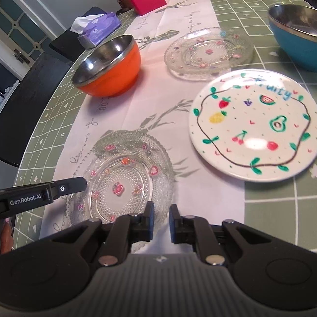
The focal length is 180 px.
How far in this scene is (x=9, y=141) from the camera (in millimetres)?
394

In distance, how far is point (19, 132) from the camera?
16.67 inches

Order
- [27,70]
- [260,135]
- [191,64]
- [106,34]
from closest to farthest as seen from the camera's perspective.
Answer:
[260,135] < [191,64] < [106,34] < [27,70]

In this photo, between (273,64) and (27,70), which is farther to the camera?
(27,70)

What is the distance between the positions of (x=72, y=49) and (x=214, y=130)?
736 mm

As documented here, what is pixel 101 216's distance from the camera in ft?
0.61

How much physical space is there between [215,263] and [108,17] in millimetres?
780

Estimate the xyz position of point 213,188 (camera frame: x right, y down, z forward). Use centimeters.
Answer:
(5.1, 2.8, 16.4)

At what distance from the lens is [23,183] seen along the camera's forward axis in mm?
345

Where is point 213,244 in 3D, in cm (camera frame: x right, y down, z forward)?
(2.2, 3.4, 6.5)

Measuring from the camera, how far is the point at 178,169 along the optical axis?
189mm

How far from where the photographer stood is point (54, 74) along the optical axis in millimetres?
537

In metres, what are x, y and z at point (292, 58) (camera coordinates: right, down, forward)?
(0.182, -0.139, 0.170)

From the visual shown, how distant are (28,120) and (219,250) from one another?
59.9cm

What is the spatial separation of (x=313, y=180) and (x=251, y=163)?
0.218 ft

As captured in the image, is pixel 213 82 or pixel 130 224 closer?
pixel 130 224

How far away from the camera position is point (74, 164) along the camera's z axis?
0.27 meters

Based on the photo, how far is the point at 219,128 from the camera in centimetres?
18.5

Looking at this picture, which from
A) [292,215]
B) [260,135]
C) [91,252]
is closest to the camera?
[91,252]

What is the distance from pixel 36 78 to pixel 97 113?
1.398ft

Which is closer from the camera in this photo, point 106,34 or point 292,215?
point 292,215

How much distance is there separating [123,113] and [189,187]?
0.16 meters

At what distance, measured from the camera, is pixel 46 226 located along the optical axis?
9.64 inches
